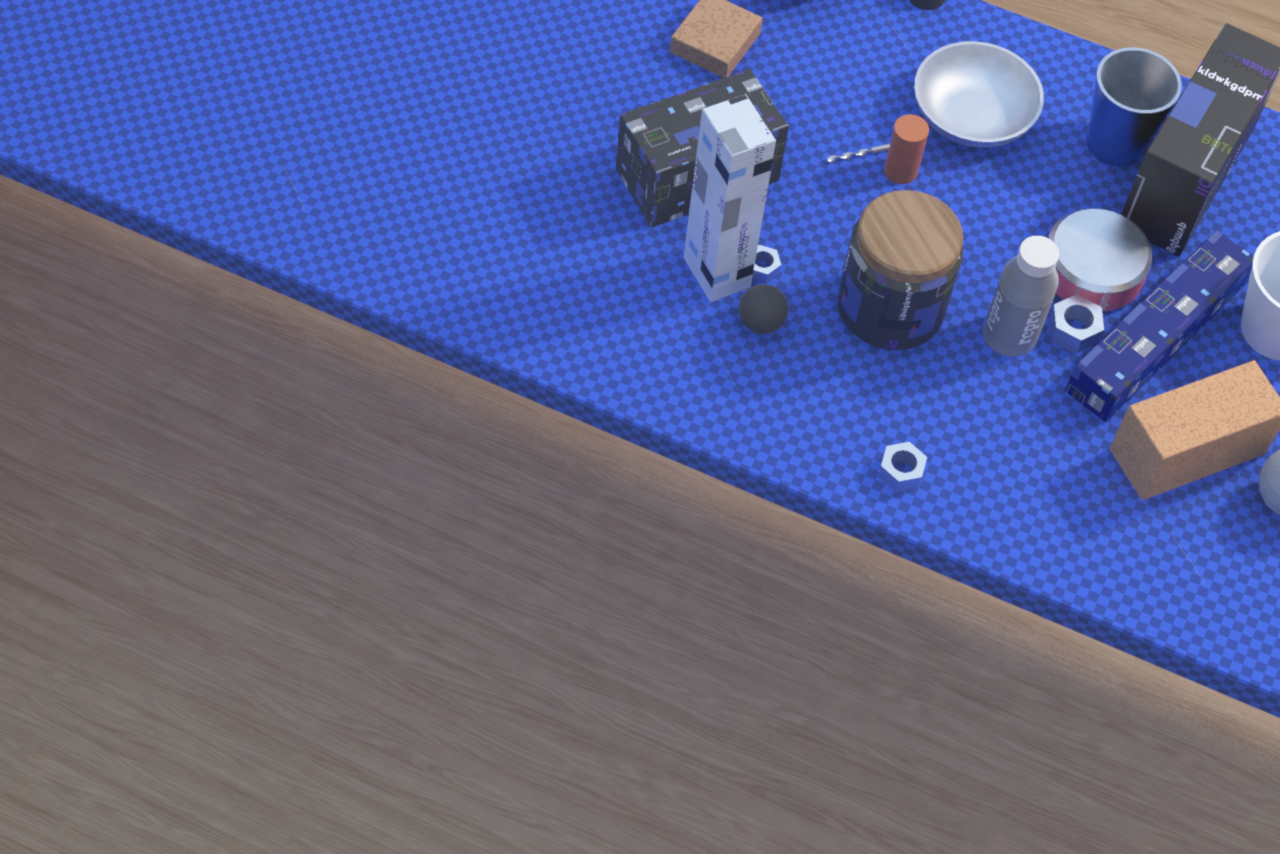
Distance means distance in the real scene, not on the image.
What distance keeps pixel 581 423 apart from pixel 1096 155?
2.454ft

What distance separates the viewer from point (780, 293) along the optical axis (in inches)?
68.55

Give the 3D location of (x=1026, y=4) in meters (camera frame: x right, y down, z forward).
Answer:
(0.489, -0.535, 2.786)

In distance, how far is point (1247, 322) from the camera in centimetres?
176.9

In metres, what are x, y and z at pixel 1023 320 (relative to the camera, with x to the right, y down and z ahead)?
(0.300, -0.083, 1.721)

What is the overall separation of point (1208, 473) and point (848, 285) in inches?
12.42

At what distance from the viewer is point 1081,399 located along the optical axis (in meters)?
1.739

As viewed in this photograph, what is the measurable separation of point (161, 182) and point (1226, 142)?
2.836 ft

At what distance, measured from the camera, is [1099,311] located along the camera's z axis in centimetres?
176.8

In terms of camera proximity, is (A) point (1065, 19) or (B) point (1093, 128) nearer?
(B) point (1093, 128)

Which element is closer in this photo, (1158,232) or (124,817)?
(1158,232)

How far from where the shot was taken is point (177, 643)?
2.257 m

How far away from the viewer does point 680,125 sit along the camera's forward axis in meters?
1.776

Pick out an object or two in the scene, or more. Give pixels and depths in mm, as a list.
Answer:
- nut [770,259]: 1793 mm
- box [1160,326]: 1742 mm

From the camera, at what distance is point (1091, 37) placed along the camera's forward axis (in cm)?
276.3

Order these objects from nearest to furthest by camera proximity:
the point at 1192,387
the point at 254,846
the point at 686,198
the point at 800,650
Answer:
the point at 1192,387 < the point at 686,198 < the point at 254,846 < the point at 800,650

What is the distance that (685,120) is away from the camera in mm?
1779

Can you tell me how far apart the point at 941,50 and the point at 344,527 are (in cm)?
84.6
